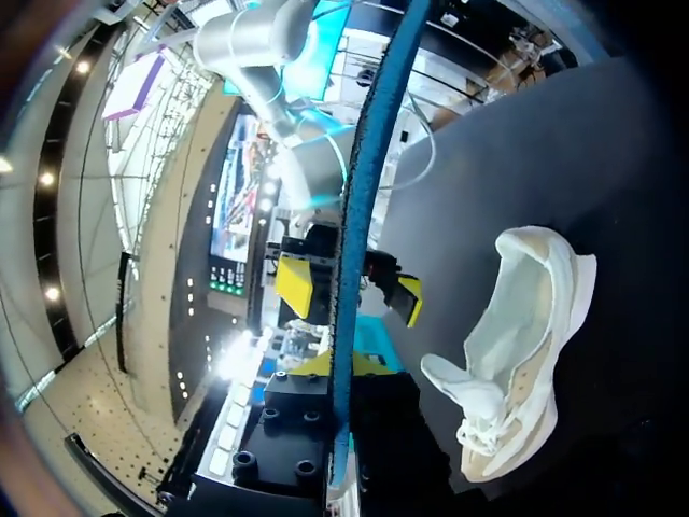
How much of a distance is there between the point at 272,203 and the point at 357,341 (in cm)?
603.6

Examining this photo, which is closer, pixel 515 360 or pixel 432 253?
pixel 515 360

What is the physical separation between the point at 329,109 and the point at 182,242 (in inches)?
189.10

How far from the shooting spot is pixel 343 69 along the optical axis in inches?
103.06

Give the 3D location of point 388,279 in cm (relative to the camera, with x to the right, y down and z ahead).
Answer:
(4.3, 1.5, 21.2)

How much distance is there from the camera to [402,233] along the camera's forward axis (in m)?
0.744

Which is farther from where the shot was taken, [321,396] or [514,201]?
[514,201]

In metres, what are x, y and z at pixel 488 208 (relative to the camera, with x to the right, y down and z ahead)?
(0.252, -0.096, 0.328)

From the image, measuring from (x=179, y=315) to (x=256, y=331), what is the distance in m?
2.398

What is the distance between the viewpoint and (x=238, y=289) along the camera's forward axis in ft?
20.124

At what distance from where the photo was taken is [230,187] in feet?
18.242

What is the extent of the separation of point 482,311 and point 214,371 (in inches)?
291.45

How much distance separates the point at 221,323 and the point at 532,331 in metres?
7.129

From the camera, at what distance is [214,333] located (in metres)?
5.857

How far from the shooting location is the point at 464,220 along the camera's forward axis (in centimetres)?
40.0

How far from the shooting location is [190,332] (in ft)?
17.156

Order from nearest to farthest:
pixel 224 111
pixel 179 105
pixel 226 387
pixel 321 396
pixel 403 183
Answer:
pixel 321 396
pixel 403 183
pixel 179 105
pixel 224 111
pixel 226 387

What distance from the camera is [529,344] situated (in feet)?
0.548

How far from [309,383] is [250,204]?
6.510m

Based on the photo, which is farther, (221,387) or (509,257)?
(221,387)

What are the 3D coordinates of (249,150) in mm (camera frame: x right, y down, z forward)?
(-2589, -3156, 5392)

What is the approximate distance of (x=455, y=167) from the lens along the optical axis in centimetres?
45.1

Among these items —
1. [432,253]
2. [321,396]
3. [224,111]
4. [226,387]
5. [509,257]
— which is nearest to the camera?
[321,396]
